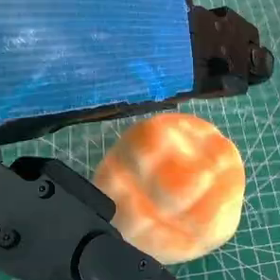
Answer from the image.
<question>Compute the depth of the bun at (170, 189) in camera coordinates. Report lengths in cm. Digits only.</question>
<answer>13.1</answer>
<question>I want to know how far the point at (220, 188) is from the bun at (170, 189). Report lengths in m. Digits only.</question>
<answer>0.019</answer>
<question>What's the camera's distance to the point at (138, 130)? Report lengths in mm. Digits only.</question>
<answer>144</answer>
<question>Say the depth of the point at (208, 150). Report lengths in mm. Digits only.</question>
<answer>139</answer>
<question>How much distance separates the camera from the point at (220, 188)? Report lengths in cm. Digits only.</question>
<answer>13.4</answer>
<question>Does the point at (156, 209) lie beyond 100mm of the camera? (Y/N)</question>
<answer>Y</answer>
